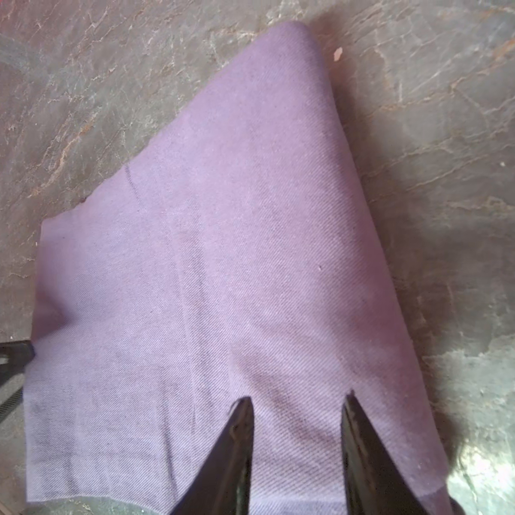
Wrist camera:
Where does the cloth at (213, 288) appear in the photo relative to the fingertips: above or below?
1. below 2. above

2

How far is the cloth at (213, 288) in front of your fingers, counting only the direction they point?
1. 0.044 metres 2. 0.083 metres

2

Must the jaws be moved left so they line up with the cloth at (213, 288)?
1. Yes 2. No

1

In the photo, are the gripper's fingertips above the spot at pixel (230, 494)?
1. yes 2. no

1

